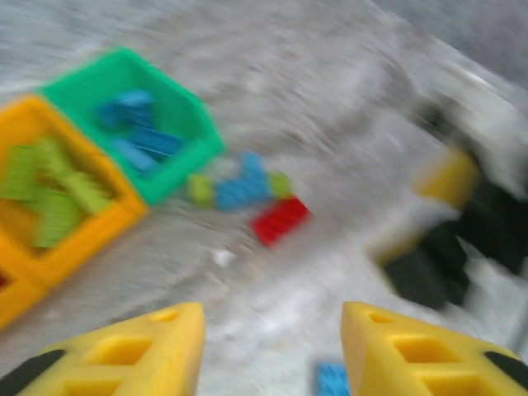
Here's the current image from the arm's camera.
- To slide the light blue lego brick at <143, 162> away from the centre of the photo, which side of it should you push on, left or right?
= right
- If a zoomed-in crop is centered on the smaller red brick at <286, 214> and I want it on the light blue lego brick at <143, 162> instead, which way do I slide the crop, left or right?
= left
